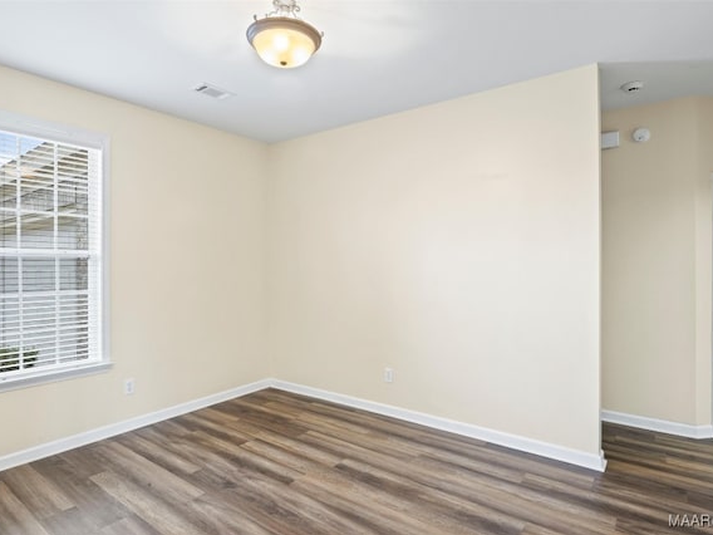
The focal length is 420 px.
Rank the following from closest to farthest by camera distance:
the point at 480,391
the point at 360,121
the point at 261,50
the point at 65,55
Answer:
the point at 261,50 < the point at 65,55 < the point at 480,391 < the point at 360,121

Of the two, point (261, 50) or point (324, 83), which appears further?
point (324, 83)

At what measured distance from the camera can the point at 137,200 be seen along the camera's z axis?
3.59 m

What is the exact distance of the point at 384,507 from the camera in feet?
8.00

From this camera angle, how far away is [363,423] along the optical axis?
3.70 metres

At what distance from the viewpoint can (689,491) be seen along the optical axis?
261 centimetres

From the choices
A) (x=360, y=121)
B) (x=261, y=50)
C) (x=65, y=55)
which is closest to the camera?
(x=261, y=50)

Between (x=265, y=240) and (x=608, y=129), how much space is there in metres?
3.59

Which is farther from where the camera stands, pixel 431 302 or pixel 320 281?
pixel 320 281

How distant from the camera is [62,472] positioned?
9.13ft

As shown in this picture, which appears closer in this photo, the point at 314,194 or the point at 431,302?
the point at 431,302

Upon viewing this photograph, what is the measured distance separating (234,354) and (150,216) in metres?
1.68

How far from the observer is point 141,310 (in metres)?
3.63

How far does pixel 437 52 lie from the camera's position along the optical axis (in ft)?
8.86

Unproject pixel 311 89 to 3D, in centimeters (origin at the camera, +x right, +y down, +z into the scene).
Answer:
(-35, -140, 327)

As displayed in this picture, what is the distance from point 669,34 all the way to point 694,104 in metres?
1.34

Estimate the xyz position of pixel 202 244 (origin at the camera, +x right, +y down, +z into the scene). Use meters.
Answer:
(-1.54, -0.23, 4.12)

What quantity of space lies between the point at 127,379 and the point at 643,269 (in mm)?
4550

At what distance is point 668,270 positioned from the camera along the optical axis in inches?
140

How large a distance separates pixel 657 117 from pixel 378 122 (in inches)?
93.4

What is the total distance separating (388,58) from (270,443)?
297cm

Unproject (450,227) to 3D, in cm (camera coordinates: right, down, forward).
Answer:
(79, -33, 355)

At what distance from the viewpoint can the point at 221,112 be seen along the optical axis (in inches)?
148
